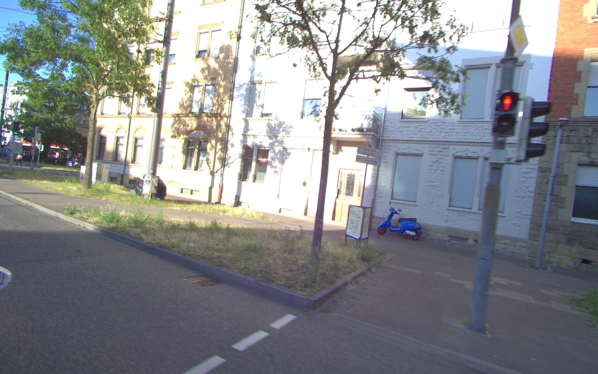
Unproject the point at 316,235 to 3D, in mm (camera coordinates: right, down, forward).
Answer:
(315, 731, 5885)

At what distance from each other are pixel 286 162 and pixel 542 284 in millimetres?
11912

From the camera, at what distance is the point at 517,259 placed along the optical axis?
11040 millimetres

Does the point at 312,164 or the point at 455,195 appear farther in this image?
the point at 312,164

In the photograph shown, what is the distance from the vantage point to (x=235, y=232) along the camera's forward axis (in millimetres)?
8663

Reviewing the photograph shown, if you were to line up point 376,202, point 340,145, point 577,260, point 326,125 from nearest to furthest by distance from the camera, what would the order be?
1. point 326,125
2. point 577,260
3. point 376,202
4. point 340,145

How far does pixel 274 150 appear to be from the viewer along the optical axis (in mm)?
16791

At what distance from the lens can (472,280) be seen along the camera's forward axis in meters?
7.00

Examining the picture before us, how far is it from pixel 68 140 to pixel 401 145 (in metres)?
56.2

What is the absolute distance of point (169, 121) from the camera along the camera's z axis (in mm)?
20943

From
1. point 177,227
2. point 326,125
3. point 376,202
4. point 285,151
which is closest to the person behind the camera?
point 326,125

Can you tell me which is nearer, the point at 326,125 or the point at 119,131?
the point at 326,125

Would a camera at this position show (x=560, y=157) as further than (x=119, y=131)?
No

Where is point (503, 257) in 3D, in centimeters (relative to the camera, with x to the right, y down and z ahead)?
(731, 215, 1103)

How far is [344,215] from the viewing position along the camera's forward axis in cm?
1492

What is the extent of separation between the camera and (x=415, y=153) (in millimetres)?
13391

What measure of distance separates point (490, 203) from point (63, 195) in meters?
13.8

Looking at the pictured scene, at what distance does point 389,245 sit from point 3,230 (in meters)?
10.0

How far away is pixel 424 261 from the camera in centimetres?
841

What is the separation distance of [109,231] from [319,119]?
17.3 ft

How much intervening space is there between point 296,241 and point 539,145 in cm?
494

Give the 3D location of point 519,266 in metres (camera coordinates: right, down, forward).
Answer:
(6.97, 2.16, 9.75)

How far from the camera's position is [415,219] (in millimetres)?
12603
